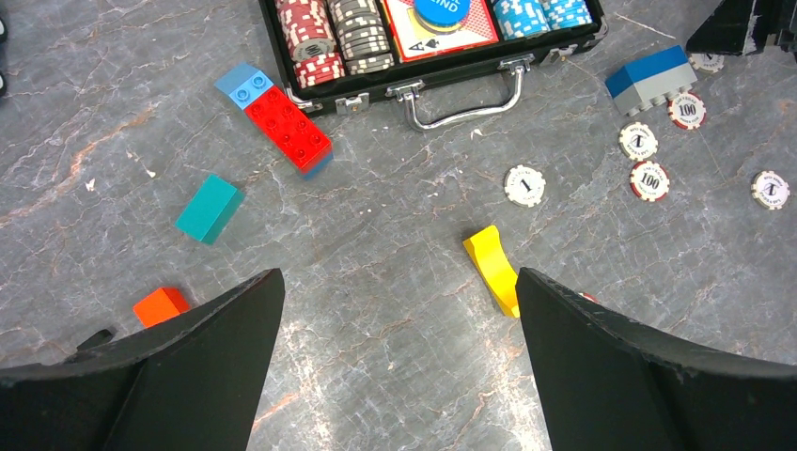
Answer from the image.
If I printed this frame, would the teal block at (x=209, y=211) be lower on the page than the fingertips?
No.
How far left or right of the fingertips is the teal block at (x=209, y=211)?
150mm to the left or so.
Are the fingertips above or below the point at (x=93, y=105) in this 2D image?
In the 2D image, the fingertips are below the point at (x=93, y=105).
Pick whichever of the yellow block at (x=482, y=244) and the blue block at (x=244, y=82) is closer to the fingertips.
Nearer: the yellow block
